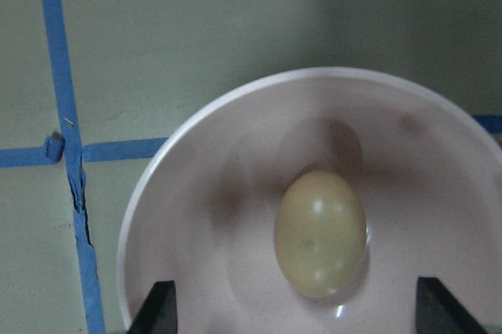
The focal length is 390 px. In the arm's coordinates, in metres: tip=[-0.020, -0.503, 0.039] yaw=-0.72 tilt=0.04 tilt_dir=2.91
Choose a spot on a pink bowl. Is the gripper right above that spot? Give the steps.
Pink bowl: pixel (442, 193)
Spot straight below the gripper: (291, 275)
Gap right in the picture: about 0.068 m
Gap up in the picture: about 0.035 m
Picture right, in the arm's axes = (cos(yaw), sin(yaw)) = (cos(-0.72), sin(-0.72)) = (0.752, -0.659)
Picture up, in the arm's axes = (-sin(yaw), cos(yaw)) = (0.659, 0.752)
Move = gap right * picture right + gap up * picture up = 0.068 * (0.752, -0.659) + 0.035 * (0.659, 0.752) = (0.074, -0.018) m
Goal = tip + move = (-0.020, -0.503) + (0.074, -0.018) = (0.054, -0.521) m
Distance to move = sqrt(0.074^2 + (-0.018)^2) = 0.076 m
Lined up (within 0.02 m)? 0.076 >= 0.02, so no
